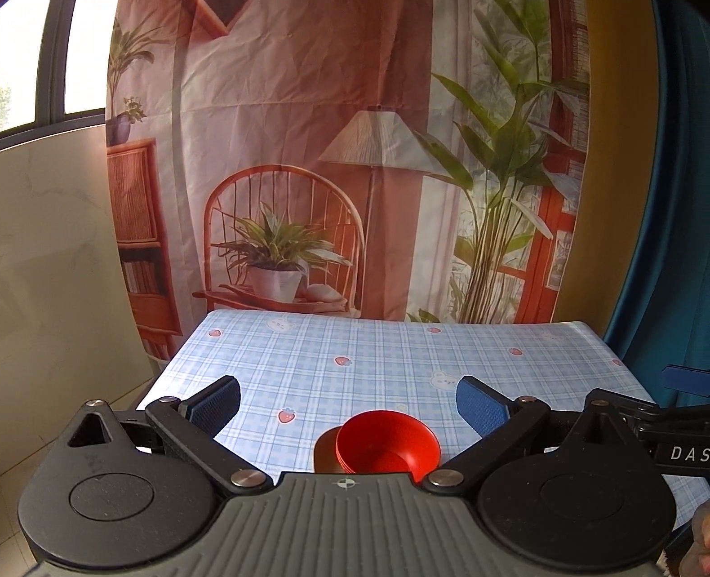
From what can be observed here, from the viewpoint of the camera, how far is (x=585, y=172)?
0.642 m

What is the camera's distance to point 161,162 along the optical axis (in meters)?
0.730

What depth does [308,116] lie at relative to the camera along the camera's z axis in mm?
667

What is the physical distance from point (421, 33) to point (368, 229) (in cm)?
47.7

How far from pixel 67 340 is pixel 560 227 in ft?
4.967

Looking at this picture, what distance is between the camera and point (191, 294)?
897mm

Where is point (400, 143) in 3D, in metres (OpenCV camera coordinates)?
(0.098, -0.312, 0.675)

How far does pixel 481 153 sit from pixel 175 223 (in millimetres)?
786

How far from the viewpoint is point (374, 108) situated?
64.6cm

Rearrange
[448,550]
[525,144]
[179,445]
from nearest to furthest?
[448,550] < [179,445] < [525,144]

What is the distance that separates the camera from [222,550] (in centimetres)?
3.7

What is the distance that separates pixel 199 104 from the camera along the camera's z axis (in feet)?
2.179

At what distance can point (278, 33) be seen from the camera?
0.584 metres

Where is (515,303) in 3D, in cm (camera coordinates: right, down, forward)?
(41.2, 3.6, 79.5)

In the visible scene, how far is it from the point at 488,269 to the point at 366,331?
13.35 inches

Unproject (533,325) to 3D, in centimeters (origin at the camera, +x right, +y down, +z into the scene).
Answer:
(44.9, 8.9, 75.8)

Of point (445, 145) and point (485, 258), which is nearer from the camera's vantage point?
point (445, 145)

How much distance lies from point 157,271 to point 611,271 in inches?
51.99

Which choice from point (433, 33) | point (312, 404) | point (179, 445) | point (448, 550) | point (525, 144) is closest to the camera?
point (448, 550)

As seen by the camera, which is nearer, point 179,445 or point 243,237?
point 179,445

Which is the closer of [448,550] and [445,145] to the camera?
[448,550]

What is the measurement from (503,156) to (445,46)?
0.279 meters

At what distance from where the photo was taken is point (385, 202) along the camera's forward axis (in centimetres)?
73.7
